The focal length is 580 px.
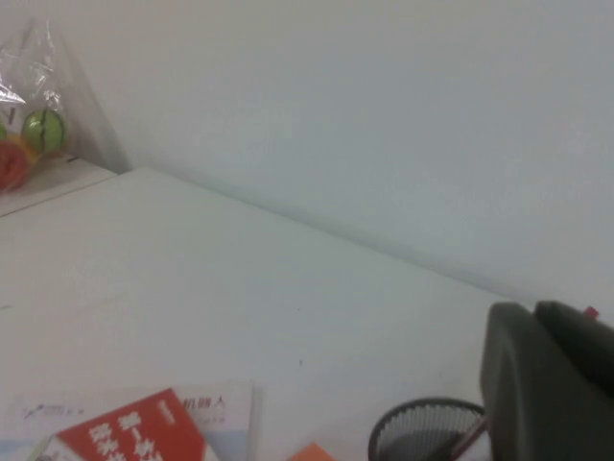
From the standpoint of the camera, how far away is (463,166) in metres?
0.616

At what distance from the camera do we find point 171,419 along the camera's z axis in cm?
48.4

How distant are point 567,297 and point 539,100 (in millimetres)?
210

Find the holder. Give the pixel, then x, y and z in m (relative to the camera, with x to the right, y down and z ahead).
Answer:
(422, 428), at (0.077, 0.120, 0.363)

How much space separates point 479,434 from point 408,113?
0.384m

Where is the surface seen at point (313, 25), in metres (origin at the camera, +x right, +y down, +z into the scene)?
(0.016, -0.241, 0.664)

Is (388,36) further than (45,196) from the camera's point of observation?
No

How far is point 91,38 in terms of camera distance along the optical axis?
3.253ft

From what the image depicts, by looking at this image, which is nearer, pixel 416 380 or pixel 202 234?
pixel 416 380

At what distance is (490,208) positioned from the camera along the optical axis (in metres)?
0.618

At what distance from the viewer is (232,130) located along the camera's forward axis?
2.787 feet

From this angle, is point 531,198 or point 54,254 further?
point 54,254

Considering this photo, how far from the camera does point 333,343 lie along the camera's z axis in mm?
589

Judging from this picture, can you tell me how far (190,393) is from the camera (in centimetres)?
52.7

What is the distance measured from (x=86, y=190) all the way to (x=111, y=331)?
0.460 metres

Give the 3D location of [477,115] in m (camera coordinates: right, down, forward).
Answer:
(0.177, -0.121, 0.579)

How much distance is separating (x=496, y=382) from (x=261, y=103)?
70.8cm

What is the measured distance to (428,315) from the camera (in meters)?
0.625
